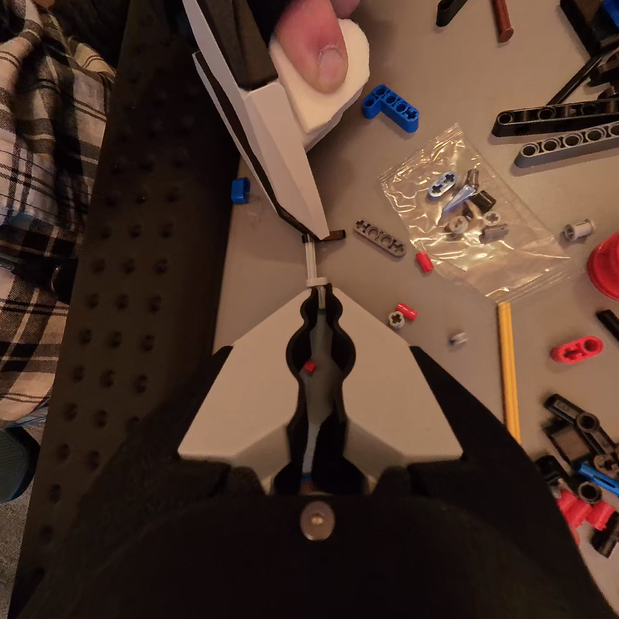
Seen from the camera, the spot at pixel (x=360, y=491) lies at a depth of 0.134 meters.
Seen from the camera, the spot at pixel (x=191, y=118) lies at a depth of 0.183 meters.
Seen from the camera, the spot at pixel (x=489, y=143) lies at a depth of 0.144 meters.
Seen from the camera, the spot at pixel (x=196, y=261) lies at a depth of 0.168 meters.
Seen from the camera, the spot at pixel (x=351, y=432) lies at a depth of 0.069 meters.
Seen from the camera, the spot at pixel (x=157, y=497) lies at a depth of 0.056 meters.
